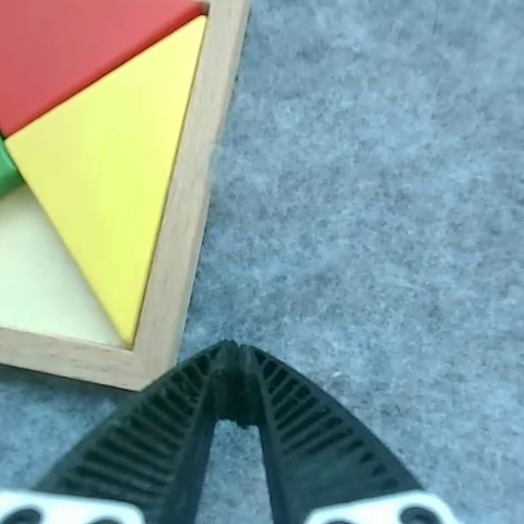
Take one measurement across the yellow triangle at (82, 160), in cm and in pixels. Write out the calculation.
True span ≈ 4.7 cm
Endpoints: (5, 143), (168, 180)
Span in the image = √((168 − 5)² + (180 − 143)²) = 167 px
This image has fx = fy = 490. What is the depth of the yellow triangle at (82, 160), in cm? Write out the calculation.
Distance = focal length × true span / span in the image = 490 × 4.7 / 167 = 13.8 cm
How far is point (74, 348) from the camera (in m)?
0.13
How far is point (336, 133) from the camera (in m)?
0.14
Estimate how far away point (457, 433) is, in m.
0.13
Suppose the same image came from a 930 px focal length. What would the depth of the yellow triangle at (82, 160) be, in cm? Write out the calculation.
Distance = focal length × true span / span in the image = 930 × 4.7 / 167 = 26.2 cm
